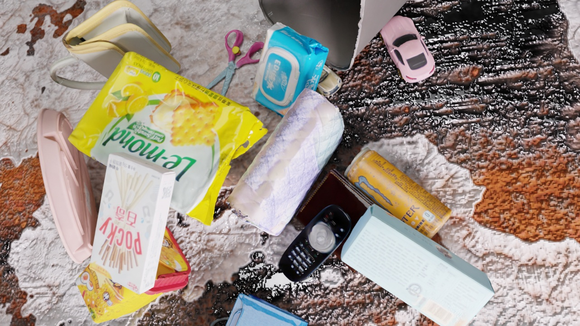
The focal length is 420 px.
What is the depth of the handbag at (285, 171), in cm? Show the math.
Edges: (328, 100), (250, 224)
Actual size across the view ≈ 20.6 cm
Size in pixels = √((328 − 250)² + (224 − 100)²) = 146 px
Distance = focal length × actual size / size in pixels = 420 × 20.6 / 146 = 59.3 cm
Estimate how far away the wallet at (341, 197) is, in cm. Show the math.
Edges: (342, 174), (302, 224)
Actual size across the view ≈ 9.1 cm
Size in pixels = √((342 − 302)² + (224 − 174)²) = 64 px
Distance = focal length × actual size / size in pixels = 420 × 9.1 / 64 = 59.7 cm
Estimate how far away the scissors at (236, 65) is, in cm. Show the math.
Edges: (243, 35), (221, 94)
Actual size across the view ≈ 10.9 cm
Size in pixels = √((243 − 221)² + (94 − 35)²) = 63 px
Distance = focal length × actual size / size in pixels = 420 × 10.9 / 63 = 72.7 cm
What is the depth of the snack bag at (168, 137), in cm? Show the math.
Edges: (99, 91), (228, 171)
Actual size across the view ≈ 20.7 cm
Size in pixels = √((228 − 99)² + (171 − 91)²) = 152 px
Distance = focal length × actual size / size in pixels = 420 × 20.7 / 152 = 57.2 cm
